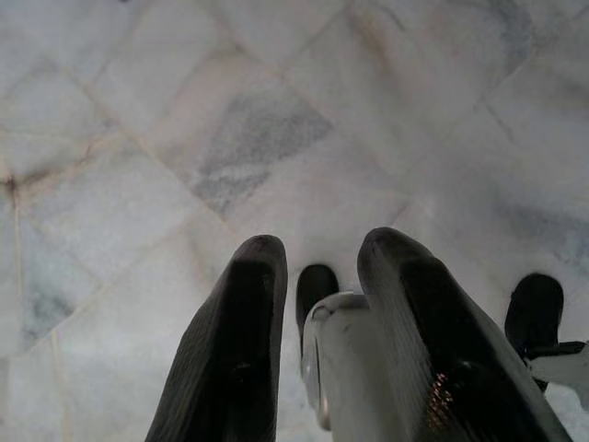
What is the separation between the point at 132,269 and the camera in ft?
2.193

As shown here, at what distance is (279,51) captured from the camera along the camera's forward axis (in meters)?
0.666

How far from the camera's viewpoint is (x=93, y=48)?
69.6 cm

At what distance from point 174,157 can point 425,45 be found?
48.1 centimetres

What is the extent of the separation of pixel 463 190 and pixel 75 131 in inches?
27.57

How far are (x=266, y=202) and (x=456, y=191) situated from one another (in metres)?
0.323

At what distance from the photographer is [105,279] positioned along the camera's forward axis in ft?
2.203

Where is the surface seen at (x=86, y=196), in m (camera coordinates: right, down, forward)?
(-0.385, -0.047, 0.681)

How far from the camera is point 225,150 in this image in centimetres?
66.4

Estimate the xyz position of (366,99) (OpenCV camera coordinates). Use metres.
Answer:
(0.119, -0.211, 0.649)

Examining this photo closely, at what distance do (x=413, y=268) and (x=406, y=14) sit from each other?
0.709 metres

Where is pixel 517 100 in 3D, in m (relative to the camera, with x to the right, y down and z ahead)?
(0.371, -0.205, 0.630)

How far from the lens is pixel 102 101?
27.05 inches

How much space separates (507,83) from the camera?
0.633 metres

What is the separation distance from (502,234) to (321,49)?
17.43 inches

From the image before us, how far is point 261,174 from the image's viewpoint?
657mm

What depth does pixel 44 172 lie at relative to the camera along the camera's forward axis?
68.9 cm

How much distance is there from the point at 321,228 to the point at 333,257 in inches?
2.07
